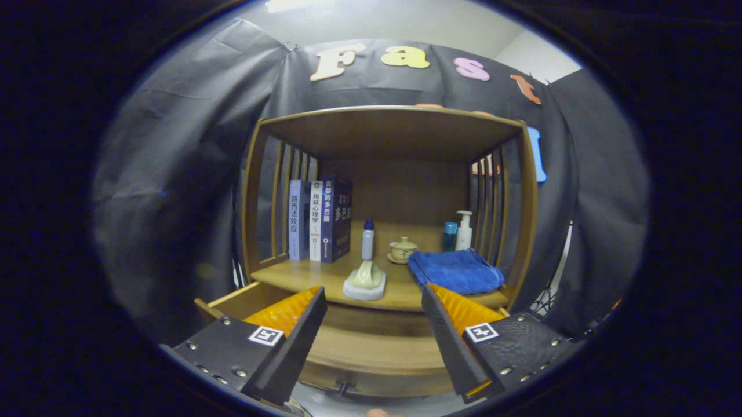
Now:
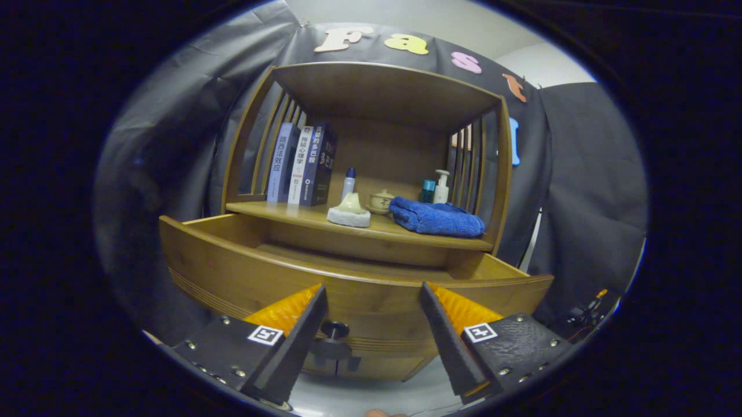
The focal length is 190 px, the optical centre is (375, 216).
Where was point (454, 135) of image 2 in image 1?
[474, 166]
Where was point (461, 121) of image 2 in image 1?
[480, 151]
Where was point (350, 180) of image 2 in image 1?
[368, 233]
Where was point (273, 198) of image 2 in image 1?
[295, 257]
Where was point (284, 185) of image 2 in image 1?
[304, 243]
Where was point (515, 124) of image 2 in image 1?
[535, 135]
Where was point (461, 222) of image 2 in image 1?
[478, 283]
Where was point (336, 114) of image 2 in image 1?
[347, 157]
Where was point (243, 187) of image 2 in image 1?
[267, 236]
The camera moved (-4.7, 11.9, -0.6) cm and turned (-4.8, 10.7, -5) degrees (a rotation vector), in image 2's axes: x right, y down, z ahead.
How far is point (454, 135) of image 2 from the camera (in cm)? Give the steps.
Match in image 1: (474, 166)
Lens distortion: too large to triangulate
Estimated depth ≈ 59.1 cm
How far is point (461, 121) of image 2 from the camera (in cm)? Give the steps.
Match in image 1: (480, 151)
Lens distortion: too large to triangulate
Estimated depth ≈ 47.5 cm
